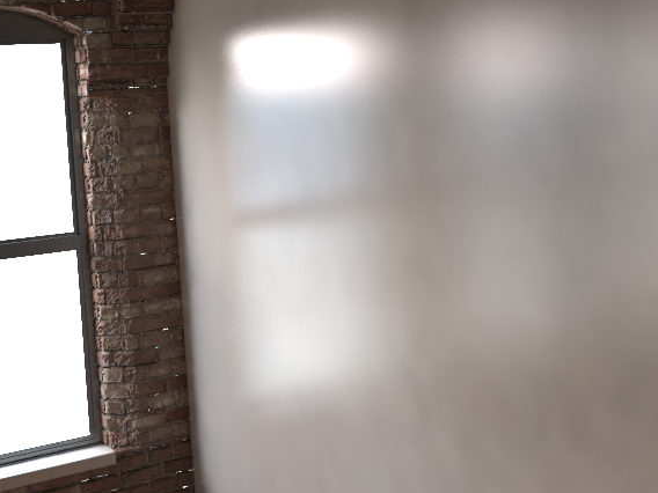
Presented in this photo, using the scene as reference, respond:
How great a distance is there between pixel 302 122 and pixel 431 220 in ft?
2.82

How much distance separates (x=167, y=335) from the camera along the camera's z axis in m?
5.13

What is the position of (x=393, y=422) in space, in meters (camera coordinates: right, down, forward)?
(0.22, 0.59, 3.52)

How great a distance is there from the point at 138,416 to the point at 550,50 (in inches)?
126

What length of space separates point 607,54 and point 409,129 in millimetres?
886

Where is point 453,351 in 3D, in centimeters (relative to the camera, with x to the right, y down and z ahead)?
(38, 32, 316)

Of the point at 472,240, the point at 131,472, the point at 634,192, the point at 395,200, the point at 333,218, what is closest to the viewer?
the point at 634,192

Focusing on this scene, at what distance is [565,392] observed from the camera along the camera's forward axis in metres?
2.74

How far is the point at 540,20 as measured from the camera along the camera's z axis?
103 inches

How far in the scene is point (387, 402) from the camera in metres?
3.54

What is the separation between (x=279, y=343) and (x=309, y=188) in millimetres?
734

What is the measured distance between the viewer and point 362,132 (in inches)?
136

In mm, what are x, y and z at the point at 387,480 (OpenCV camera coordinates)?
(200, 797, 3607)

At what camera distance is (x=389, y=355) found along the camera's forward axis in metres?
3.49

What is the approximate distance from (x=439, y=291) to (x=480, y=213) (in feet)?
1.12

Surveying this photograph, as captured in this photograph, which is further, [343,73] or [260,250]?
[260,250]

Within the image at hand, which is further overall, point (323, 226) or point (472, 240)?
point (323, 226)

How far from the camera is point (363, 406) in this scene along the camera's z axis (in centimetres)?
369

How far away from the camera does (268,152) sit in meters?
4.10

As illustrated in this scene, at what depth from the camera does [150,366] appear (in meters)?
5.10

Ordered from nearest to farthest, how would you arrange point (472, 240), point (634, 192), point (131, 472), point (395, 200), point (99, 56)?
point (634, 192)
point (472, 240)
point (395, 200)
point (99, 56)
point (131, 472)

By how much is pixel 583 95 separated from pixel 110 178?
295 centimetres

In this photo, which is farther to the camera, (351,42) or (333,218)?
(333,218)
